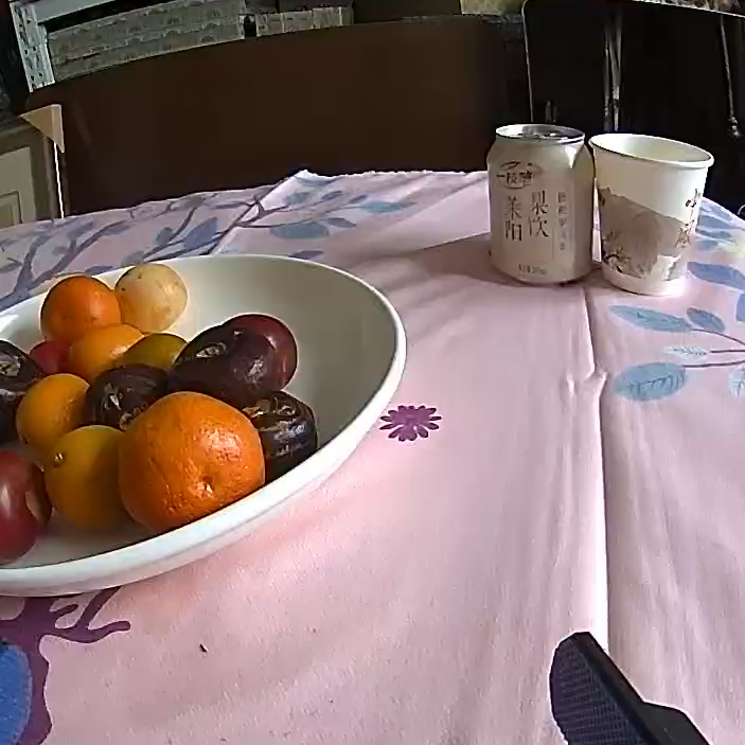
If this photo were printed and then turned round through a full circle, which side would the drink can at (x=538, y=163) be on, right or left?
right
In image coordinates where x increases rightward, what sign, positive or negative, does the horizontal displacement from the drink can at (x=538, y=163) to the paper cup at (x=650, y=183) have?
positive
Hooking the orange at (x=191, y=456) and towing it rightward across the picture would take it which way, toward the centre or away from the centre?
toward the centre
If we keep only the pixel columns to the left of the paper cup at (x=650, y=183)'s center, is the orange at (x=191, y=456)'s center kept?
yes
